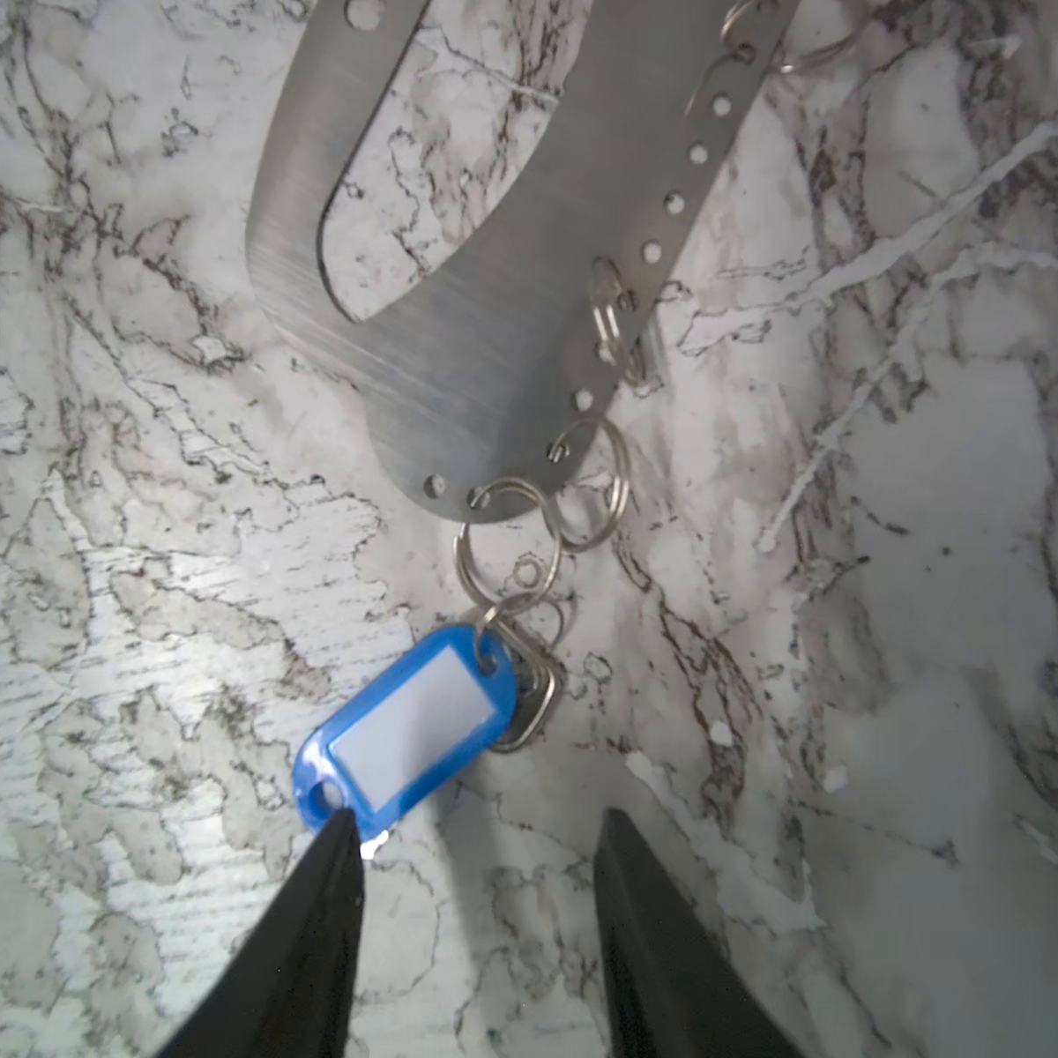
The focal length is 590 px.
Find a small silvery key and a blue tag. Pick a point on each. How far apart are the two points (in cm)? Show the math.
Small silvery key: pixel (536, 702), depth: about 11.6 cm
Blue tag: pixel (406, 724), depth: about 10.9 cm
Offset in the image plane: about 2.5 cm
Depth offset = 11.6 - 10.9 = 0.7 cm
Straight-line distance = sqrt(offset in the image plane^2 + depth offset^2) = sqrt(2.5^2 + 0.7^2) = 2.6 cm
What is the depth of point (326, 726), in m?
0.110
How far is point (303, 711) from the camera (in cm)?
11.6
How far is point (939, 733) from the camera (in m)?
0.115
